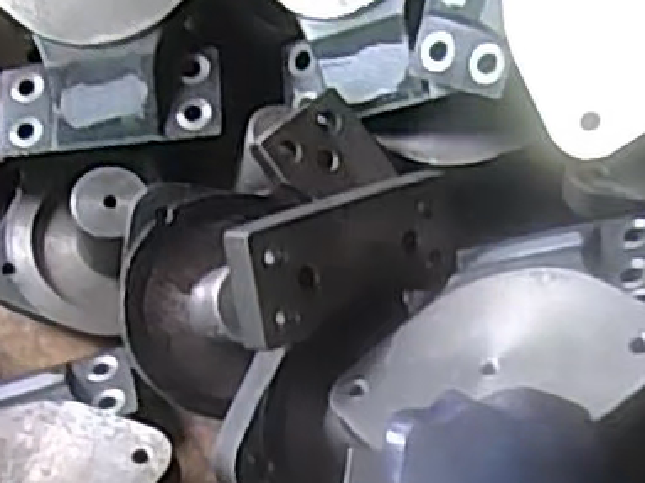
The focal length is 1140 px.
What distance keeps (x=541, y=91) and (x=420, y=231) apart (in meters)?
0.10

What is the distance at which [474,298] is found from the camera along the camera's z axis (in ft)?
1.93

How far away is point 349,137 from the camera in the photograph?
0.69 metres

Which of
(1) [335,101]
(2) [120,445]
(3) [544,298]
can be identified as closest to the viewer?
(3) [544,298]

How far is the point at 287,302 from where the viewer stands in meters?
0.57

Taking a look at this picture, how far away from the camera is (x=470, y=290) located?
596 mm

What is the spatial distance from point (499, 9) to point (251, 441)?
26.1cm

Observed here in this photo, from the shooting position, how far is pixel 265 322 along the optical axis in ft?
1.86

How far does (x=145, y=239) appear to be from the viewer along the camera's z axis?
667 mm

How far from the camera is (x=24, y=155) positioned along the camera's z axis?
2.310 feet

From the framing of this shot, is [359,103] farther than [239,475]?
Yes

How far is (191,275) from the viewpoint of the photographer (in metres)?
0.68

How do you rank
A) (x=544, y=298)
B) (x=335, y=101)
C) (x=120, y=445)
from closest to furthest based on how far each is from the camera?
(x=544, y=298) < (x=120, y=445) < (x=335, y=101)

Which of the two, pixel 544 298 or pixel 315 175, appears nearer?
pixel 544 298

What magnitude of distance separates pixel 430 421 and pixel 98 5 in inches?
14.86

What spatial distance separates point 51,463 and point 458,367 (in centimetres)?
23.0

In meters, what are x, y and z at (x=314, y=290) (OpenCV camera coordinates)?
(-0.005, 0.025, 0.585)

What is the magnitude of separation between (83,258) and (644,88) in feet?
1.20

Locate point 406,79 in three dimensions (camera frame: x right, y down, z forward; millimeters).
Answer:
(50, -96, 689)

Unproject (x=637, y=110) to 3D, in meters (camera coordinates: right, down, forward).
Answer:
(0.151, -0.063, 0.568)

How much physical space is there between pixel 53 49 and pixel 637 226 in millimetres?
355

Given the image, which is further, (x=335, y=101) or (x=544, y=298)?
(x=335, y=101)

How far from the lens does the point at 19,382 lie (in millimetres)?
688
